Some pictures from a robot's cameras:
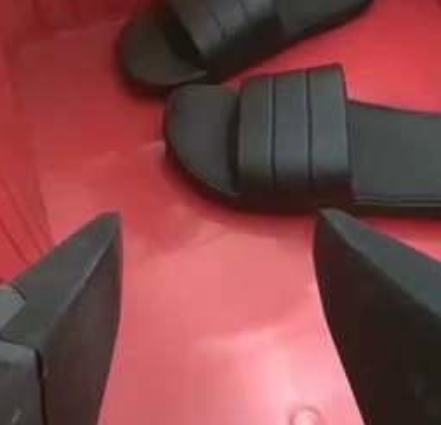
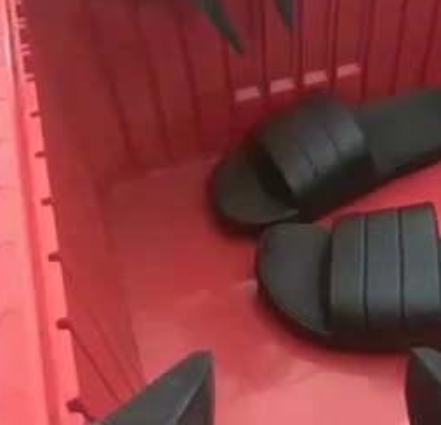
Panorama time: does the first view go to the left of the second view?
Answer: no
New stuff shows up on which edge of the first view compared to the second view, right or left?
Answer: right
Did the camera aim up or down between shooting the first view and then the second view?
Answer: up
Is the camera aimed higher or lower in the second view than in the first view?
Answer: higher
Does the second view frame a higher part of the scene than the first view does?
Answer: yes
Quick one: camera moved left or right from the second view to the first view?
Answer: right
